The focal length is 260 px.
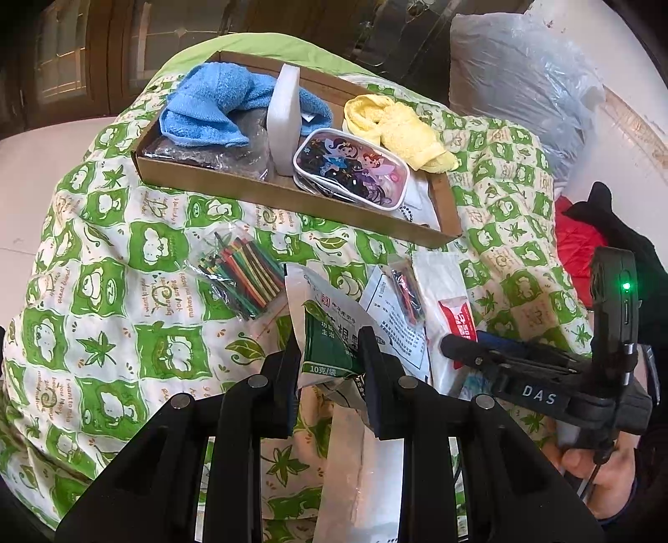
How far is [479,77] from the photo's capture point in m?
0.376

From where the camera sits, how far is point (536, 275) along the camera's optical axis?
21.6 centimetres

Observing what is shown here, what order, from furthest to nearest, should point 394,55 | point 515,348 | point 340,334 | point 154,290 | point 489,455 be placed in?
point 394,55 → point 515,348 → point 154,290 → point 340,334 → point 489,455

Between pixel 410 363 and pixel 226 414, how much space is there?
0.502ft

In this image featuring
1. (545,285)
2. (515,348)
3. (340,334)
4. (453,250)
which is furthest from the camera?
(453,250)

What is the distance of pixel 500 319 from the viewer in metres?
0.219

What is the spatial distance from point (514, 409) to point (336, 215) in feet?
0.819

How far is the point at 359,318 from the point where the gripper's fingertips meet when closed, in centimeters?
1.9

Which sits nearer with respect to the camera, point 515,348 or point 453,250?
point 515,348

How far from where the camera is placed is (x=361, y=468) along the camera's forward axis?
0.121m

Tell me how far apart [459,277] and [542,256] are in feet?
0.436

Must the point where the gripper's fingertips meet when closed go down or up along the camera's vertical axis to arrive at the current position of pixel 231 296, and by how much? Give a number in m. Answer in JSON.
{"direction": "up", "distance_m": 0.020}

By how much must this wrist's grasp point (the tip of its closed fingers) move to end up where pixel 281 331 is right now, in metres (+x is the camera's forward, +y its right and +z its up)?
(0.033, -0.032, -0.003)

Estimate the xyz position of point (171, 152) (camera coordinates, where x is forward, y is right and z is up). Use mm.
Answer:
(140, -112, 84)

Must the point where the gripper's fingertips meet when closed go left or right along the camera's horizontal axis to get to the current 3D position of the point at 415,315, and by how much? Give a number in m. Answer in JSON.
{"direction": "right", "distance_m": 0.068}

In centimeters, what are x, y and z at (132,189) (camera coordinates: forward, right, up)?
(14.4, -15.0, 6.3)

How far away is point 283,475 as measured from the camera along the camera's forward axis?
0.112 m

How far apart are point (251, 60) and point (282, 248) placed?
256 mm

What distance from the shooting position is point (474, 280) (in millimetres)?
257

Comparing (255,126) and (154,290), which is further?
(255,126)

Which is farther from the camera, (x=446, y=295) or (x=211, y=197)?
(x=446, y=295)

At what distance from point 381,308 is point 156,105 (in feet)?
1.060

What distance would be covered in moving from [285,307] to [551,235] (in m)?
0.438

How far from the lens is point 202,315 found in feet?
0.462

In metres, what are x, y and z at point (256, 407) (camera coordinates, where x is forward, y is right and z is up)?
(0.068, -0.023, -0.041)

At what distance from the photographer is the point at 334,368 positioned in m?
0.094

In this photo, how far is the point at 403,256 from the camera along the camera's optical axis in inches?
9.33
